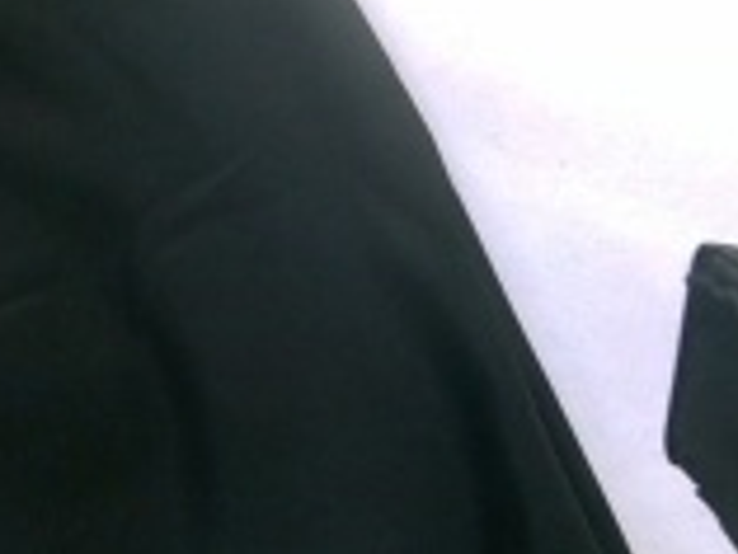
From the camera, how far is the spot at (514, 152)?
6.9 in

Tell me the distance between the spot at (298, 185) and the spot at (712, 223).
2.5 in

Quick one: the spot at (152, 542) nearer the lens than the spot at (237, 241)? True or false?
True

I want to know how far the spot at (495, 321) is from the camera.
6.1 in

Under 9.1 in from the camera, the spot at (712, 223)? True or false?
True

